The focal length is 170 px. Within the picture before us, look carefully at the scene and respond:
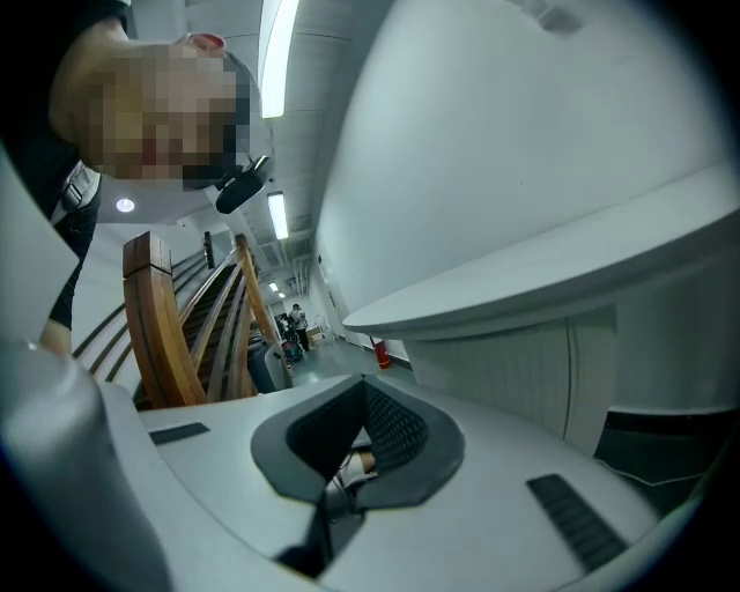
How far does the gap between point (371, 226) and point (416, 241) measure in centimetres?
52.0

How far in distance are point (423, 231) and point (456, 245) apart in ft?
0.744

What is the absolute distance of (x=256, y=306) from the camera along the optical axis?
2.215m

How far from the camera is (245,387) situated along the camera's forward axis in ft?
3.648

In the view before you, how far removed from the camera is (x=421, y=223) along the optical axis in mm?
930

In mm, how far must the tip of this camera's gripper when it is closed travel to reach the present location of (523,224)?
758

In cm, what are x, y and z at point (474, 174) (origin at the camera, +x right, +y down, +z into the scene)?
(44.3, -51.6, 58.4)

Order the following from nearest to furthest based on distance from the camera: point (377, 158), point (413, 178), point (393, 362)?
point (413, 178), point (377, 158), point (393, 362)

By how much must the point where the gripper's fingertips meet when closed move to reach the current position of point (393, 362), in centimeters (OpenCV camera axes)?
(27.0, 67.5, 173.0)

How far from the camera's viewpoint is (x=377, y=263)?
1456 mm

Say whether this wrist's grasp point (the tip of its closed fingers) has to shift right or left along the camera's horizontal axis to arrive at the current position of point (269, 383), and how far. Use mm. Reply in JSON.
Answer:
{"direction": "left", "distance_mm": 976}

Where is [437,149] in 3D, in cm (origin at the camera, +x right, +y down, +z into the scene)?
(33.2, -71.7, 67.6)

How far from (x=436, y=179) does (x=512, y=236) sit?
1.520 feet

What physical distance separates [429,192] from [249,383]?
190.0cm

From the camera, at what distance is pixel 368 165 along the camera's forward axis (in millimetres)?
1164

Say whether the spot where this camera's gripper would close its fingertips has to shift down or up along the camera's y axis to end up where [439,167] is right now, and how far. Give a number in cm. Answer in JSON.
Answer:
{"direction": "up", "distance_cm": 68.4}

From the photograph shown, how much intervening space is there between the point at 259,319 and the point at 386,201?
2.225 metres

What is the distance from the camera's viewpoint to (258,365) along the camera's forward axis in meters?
1.459

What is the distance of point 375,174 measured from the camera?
1127mm

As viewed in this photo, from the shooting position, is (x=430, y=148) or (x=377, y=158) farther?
(x=377, y=158)

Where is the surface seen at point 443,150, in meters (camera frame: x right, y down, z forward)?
(0.351, -0.693, 0.656)

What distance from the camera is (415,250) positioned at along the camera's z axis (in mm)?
1033

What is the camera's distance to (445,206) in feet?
2.500

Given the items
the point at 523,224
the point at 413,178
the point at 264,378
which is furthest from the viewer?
the point at 264,378

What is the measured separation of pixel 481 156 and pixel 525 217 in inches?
12.14

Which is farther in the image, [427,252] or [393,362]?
[393,362]

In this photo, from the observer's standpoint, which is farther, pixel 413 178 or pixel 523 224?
pixel 413 178
